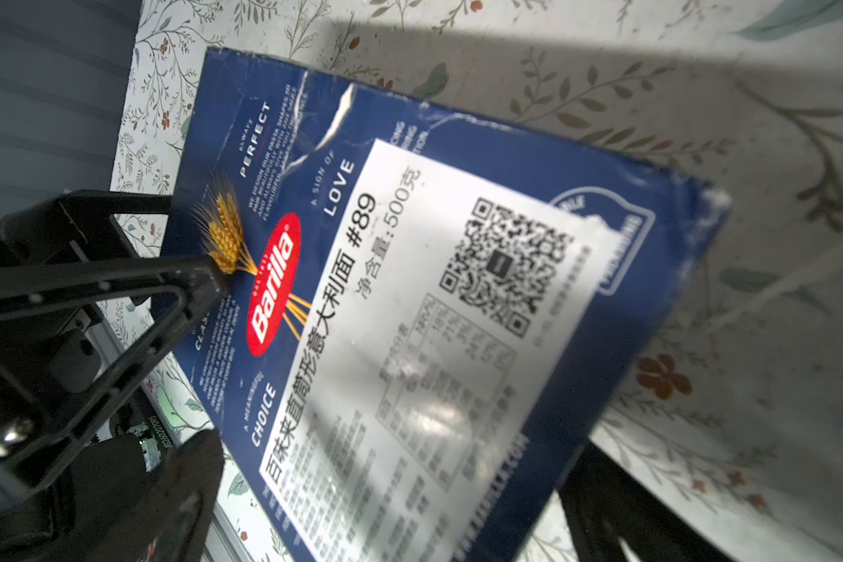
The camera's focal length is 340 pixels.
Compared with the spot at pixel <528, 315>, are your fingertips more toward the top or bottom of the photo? The fingertips are nearer the bottom of the photo than the spot at pixel <528, 315>.
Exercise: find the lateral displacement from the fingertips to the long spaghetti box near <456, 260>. Something like 1.6 cm to the right.
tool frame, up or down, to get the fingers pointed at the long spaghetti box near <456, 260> Go up.
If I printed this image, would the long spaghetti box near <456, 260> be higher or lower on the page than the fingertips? The long spaghetti box near <456, 260> is higher in the image.
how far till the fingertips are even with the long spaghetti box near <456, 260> 0.7 cm.
